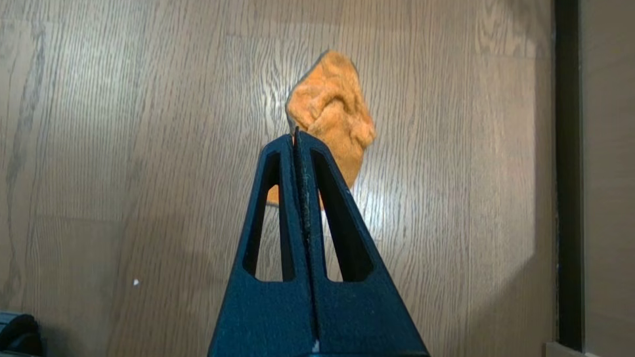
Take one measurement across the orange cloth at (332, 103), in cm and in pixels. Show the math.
True size ≈ 14.0 cm
Edge pixels: (306, 74), (368, 144)
Size in the image = √((368 - 306)² + (144 - 74)²) = 94 px
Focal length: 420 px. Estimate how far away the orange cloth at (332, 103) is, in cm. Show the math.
Distance = focal length · true size / size in the image = 420 · 14.0 / 94 = 62.6 cm
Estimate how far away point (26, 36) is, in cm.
64.6
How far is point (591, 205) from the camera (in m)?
0.543
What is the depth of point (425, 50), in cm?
64.6
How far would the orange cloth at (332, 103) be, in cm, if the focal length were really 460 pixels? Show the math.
Distance = focal length · true size / size in the image = 460 · 14.0 / 94 = 68.5 cm
